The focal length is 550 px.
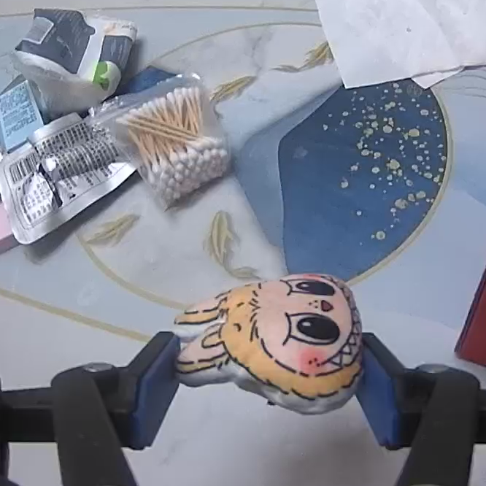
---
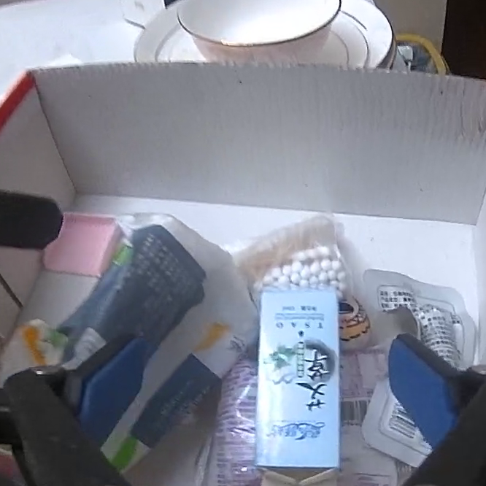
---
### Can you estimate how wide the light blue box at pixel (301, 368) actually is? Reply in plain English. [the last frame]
Close to 1.2 in.

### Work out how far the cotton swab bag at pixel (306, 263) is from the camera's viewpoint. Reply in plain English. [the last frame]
Somewhere near 10.2 in.

